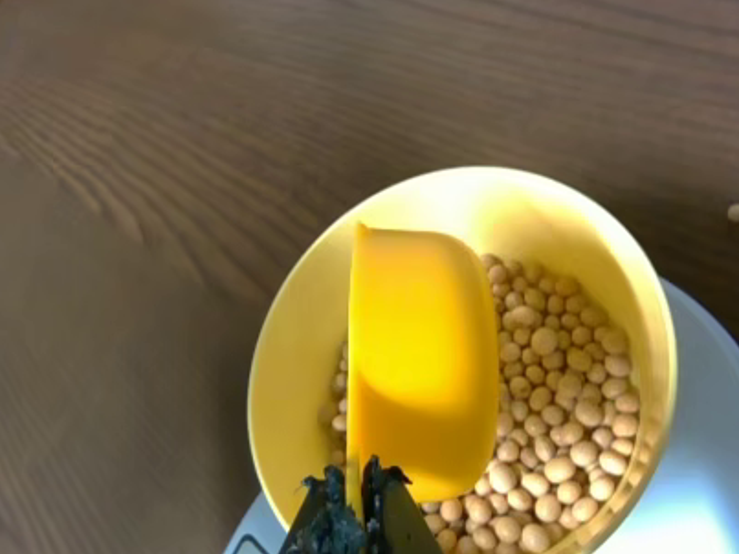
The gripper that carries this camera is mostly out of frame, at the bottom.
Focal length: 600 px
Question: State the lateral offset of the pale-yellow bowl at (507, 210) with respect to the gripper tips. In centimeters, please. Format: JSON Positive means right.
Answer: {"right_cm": 5}

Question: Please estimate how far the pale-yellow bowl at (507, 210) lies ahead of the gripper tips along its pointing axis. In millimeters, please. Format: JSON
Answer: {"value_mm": 101}

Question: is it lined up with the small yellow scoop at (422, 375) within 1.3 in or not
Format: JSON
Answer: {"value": true}

